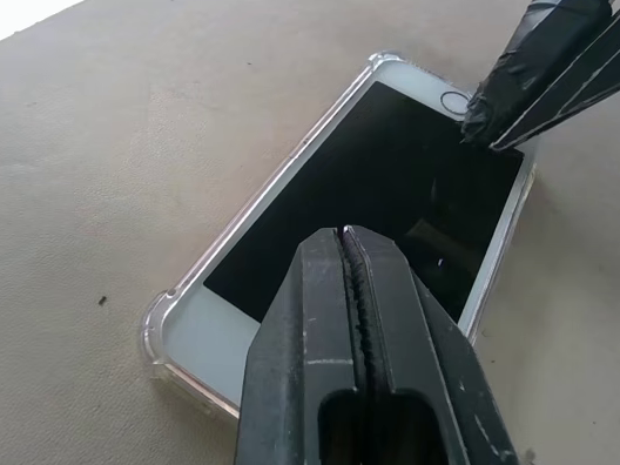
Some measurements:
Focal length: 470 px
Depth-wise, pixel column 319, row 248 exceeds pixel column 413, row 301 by 0.02 meters.
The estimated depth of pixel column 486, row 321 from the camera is 0.11 meters.
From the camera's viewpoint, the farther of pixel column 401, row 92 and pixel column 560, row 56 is pixel column 401, row 92.
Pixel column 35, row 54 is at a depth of 0.12 meters.
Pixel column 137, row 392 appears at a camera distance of 0.09 meters.
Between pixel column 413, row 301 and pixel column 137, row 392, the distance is 0.05 meters.
